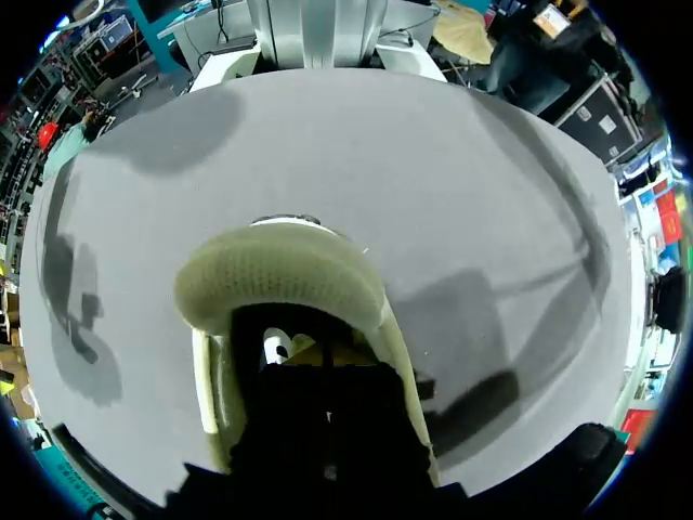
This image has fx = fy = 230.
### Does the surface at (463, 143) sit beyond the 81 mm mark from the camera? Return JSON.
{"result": true}

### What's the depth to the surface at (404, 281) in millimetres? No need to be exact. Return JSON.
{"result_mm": 160}

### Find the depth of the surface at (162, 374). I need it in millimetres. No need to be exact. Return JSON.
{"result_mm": 133}

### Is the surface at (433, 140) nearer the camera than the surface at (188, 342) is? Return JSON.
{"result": false}

